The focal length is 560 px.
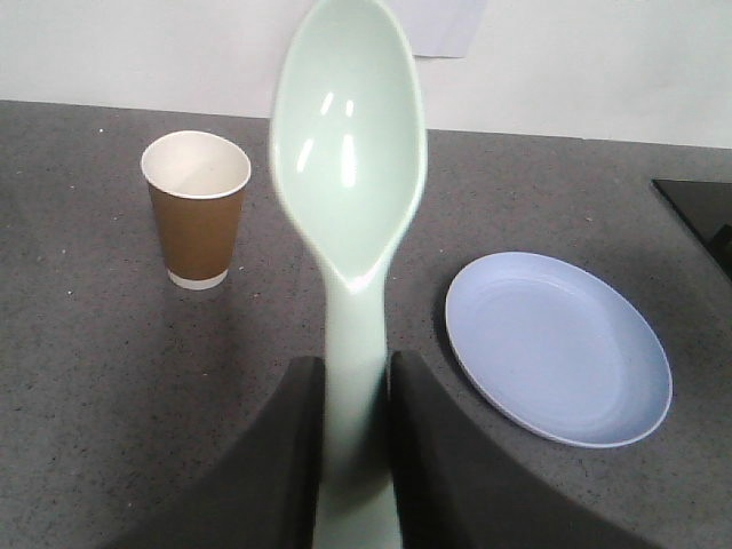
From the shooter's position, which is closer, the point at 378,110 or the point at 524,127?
the point at 378,110

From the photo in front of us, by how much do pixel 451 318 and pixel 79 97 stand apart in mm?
536

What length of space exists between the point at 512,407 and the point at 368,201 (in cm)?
42.4

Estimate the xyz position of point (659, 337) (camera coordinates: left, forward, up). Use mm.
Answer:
(-326, 616, -95)

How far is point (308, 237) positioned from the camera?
4.85 inches

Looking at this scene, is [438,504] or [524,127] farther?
[524,127]

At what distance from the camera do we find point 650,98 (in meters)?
0.860

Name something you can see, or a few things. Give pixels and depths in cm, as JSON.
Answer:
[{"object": "black hob", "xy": [701, 217], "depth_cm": 78.5}, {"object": "pale blue plate", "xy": [557, 347], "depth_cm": 56.9}, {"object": "brown paper cup", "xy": [196, 208], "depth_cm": 45.3}, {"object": "mint-white spoon", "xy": [350, 150], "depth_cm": 13.4}]

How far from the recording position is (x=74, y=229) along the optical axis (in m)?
0.567

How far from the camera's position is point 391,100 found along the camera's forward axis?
0.141 metres

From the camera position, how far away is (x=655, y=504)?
1.567 ft

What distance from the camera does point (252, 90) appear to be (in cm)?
74.1

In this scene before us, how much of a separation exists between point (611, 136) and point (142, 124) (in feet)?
2.300

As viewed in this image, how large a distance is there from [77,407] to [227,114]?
1.453ft

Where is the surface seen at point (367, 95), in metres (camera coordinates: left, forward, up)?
(-0.002, 0.140, 0.039)

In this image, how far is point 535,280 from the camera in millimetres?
622

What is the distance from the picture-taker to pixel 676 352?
0.605m

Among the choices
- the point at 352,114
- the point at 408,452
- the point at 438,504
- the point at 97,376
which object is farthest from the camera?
the point at 97,376
